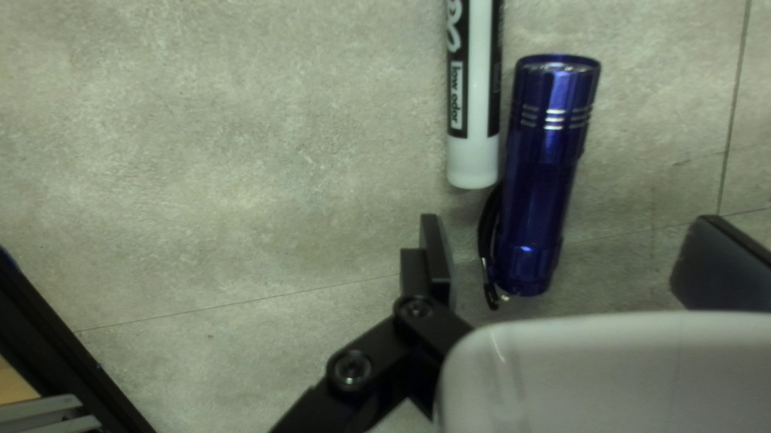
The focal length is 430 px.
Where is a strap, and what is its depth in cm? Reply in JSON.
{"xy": [486, 233], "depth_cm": 17.6}
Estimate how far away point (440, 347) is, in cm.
9.3
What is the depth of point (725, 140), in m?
0.158
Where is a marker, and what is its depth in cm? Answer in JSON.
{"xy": [474, 104], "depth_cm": 13.7}
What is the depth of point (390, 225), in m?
0.181
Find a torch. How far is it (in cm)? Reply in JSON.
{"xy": [547, 172], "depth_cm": 14.0}
